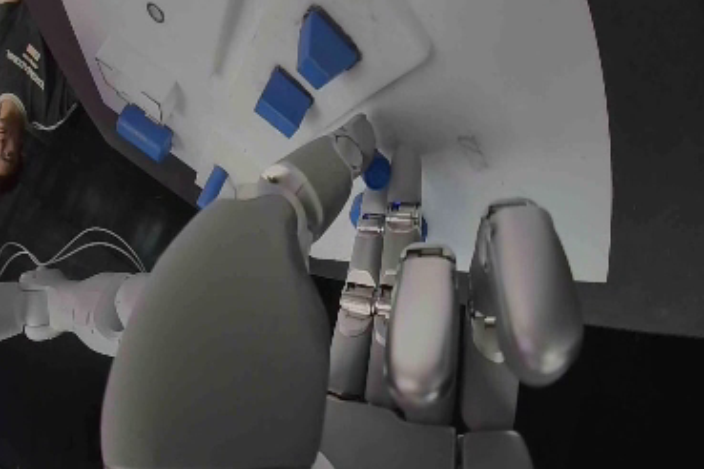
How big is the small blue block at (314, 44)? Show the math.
Physical size ~ 1.8 cm
Opposite edges: (301, 30), (340, 72)
Apparent size = sqrt((340 - 301)**2 + (72 - 30)**2) = 57 px
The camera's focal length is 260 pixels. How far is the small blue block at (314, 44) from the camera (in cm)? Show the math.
Distance = focal length * physical size / apparent size = 260 * 1.8 / 57 = 8.2 cm
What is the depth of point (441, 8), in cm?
6.5
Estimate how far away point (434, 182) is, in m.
0.14
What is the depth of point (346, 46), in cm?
8.3
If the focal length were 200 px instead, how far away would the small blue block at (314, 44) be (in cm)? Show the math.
Distance = focal length * physical size / apparent size = 200 * 1.8 / 57 = 6.3 cm
